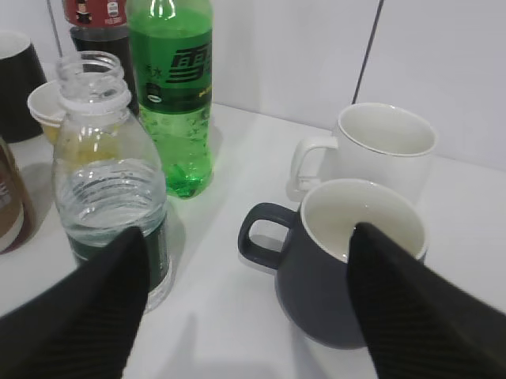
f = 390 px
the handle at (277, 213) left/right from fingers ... Right 2.0 cm
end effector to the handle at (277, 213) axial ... 12.4 cm
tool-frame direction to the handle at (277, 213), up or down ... Down
